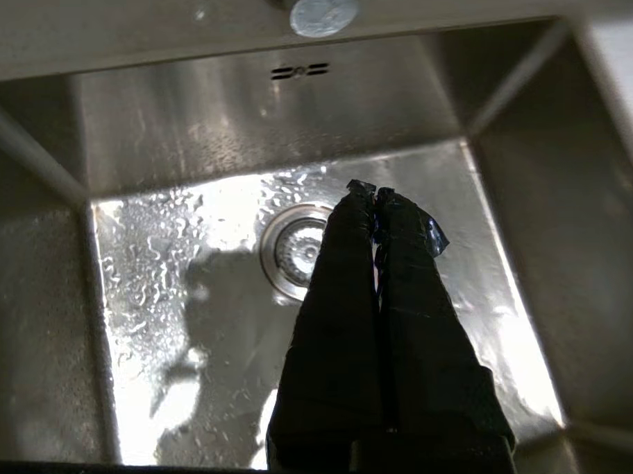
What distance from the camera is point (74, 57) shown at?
318 millimetres

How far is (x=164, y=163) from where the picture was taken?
1.474 feet

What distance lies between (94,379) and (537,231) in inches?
18.77

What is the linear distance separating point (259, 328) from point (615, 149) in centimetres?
37.6

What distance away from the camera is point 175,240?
19.35 inches

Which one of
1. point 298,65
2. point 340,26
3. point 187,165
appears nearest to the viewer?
point 340,26

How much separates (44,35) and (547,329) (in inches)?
21.45

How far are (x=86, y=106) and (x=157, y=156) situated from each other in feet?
0.312

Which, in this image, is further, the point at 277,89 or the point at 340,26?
the point at 277,89

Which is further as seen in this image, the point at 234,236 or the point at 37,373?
the point at 234,236

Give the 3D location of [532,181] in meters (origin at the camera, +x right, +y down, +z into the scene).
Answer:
(0.232, -0.060, 0.478)

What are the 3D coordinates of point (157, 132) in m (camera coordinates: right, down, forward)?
(-0.140, -0.093, 0.402)

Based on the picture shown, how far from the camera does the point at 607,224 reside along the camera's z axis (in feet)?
1.305

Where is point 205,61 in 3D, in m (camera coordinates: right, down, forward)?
(-0.083, -0.131, 0.338)

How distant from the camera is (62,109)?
0.343m

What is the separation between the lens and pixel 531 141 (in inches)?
18.47

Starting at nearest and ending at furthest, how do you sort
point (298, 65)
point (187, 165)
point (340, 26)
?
point (340, 26)
point (298, 65)
point (187, 165)

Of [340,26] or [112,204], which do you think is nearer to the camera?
[340,26]

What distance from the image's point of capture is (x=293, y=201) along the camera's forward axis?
527 millimetres

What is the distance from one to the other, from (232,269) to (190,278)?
0.045m

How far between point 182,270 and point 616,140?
429mm

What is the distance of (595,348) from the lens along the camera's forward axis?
1.436 ft

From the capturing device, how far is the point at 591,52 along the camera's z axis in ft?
1.240
